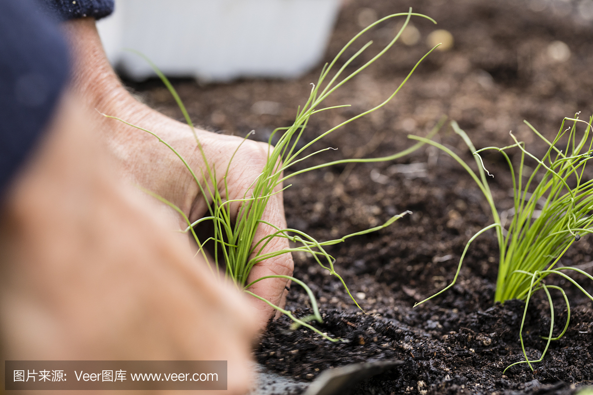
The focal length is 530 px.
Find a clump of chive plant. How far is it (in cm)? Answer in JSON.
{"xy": [273, 178], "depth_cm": 26.9}
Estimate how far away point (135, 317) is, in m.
0.174
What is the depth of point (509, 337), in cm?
30.7
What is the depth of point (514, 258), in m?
0.306
